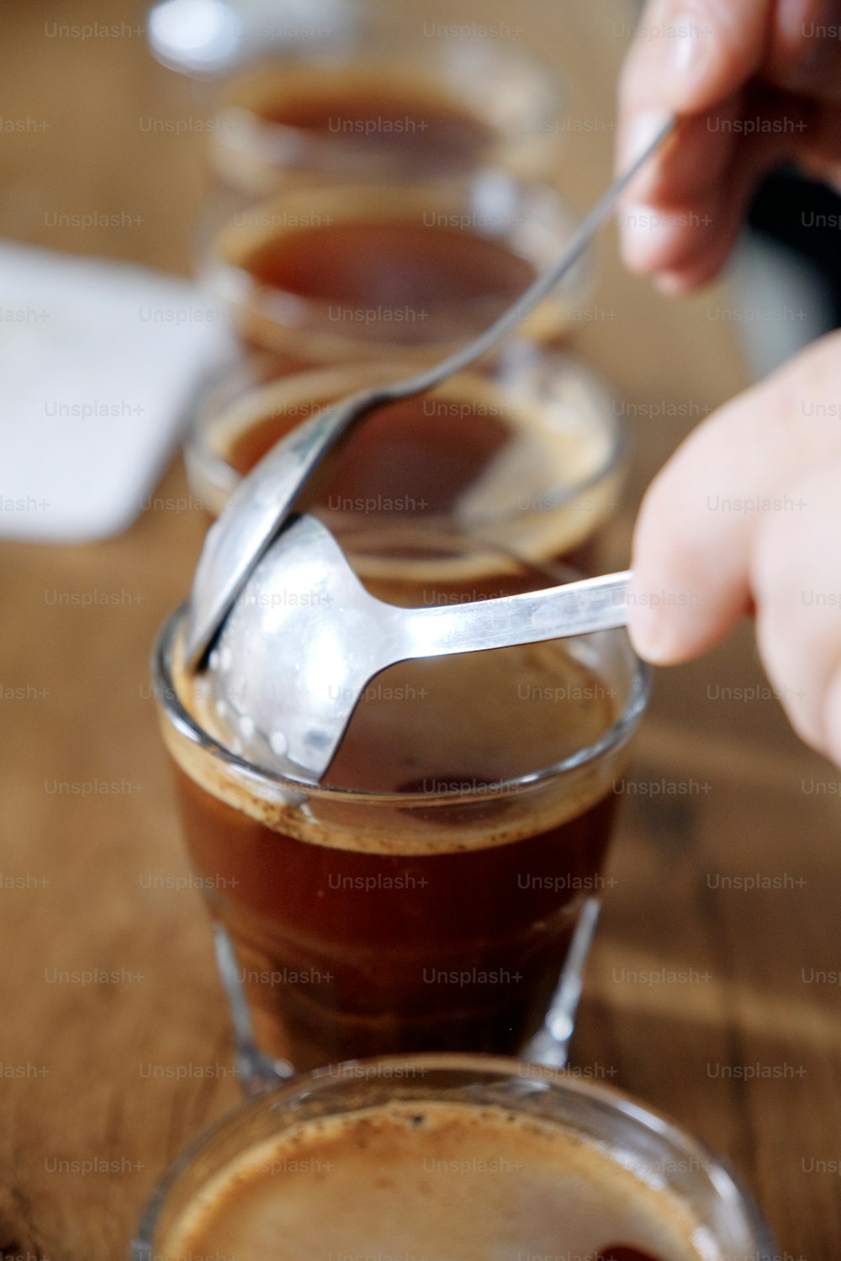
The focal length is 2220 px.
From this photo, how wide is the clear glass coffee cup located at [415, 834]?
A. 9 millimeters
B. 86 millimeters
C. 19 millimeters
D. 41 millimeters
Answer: B.
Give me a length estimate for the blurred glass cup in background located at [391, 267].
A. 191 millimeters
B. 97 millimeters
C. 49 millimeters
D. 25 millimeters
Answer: B.
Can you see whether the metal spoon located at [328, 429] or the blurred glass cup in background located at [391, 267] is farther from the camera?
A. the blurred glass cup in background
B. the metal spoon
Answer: A.
